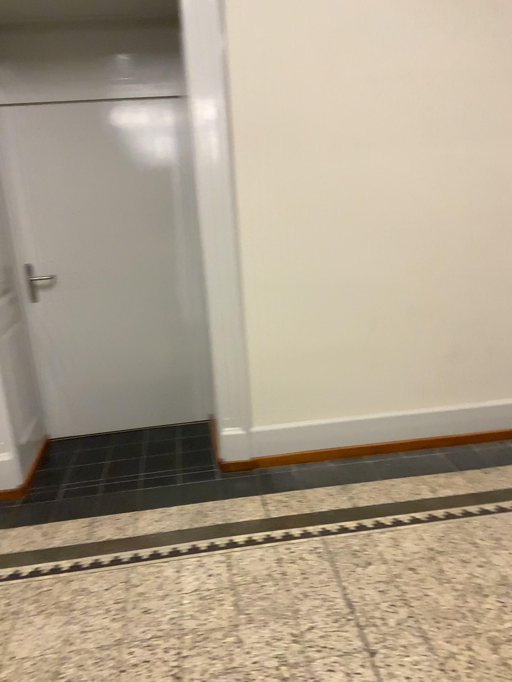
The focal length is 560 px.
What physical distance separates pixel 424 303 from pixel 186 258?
1.36 m

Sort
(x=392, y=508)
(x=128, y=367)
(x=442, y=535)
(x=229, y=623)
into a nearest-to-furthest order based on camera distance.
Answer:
(x=229, y=623), (x=442, y=535), (x=392, y=508), (x=128, y=367)

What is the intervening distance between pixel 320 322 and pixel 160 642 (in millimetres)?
1649

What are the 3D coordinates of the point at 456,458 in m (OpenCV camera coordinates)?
(1.07, 0.67, 3.01)

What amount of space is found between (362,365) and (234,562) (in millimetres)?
1254

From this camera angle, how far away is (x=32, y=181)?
3.15 metres

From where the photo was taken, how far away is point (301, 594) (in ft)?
6.91

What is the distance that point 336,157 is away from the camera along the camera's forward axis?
2.73m

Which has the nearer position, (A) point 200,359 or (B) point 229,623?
(B) point 229,623

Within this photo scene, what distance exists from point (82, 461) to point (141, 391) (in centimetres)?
57

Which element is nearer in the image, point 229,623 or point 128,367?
point 229,623

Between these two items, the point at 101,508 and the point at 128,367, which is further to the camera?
the point at 128,367

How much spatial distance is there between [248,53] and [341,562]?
2.23 metres

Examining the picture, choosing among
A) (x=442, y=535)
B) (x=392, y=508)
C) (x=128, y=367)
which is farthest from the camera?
(x=128, y=367)

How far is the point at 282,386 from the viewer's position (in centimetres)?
300

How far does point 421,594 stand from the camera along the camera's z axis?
6.78 ft

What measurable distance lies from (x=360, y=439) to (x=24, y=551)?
176cm

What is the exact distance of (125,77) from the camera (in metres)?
3.08

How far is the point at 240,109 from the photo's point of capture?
8.60 feet

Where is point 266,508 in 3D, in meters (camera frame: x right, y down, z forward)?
(0.06, 0.82, 2.65)

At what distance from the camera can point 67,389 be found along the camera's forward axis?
138 inches

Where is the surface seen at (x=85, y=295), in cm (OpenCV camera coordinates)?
(-102, -23, 339)

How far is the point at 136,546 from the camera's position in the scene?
2.44m
